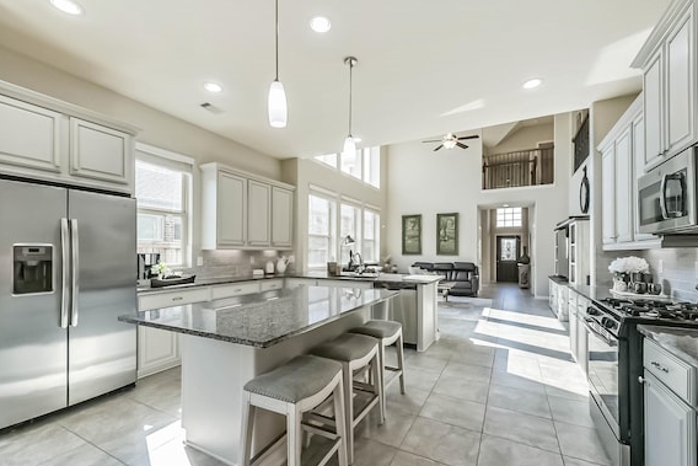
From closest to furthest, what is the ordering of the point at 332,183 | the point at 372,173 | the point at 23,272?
the point at 23,272 < the point at 332,183 < the point at 372,173

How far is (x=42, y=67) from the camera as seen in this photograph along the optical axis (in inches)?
108

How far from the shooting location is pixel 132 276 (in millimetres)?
2760

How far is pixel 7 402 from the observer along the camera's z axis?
6.73 feet

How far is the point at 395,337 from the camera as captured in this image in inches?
103

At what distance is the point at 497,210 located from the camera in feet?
41.4

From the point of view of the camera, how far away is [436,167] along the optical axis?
9.95m

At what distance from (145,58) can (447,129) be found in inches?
137

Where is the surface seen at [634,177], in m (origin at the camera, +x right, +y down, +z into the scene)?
(2.29, -0.44, 2.64)

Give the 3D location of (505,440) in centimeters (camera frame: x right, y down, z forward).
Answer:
(103, 138, 208)

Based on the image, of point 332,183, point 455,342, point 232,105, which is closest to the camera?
point 232,105

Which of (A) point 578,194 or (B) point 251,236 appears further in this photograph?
(A) point 578,194

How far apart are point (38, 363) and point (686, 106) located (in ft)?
14.1

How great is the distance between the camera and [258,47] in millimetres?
2545

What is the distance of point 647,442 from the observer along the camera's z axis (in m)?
1.61

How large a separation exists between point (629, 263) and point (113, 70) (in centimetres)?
485

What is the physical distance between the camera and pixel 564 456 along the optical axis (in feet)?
6.32

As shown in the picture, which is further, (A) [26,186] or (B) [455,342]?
(B) [455,342]

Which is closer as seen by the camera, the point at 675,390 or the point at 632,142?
the point at 675,390

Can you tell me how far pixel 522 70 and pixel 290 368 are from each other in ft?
10.2

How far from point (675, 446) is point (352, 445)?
1.48 metres

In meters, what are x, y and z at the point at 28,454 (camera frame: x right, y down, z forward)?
(-1.97, 1.36, 1.87)

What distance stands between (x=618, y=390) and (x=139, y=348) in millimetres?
3734
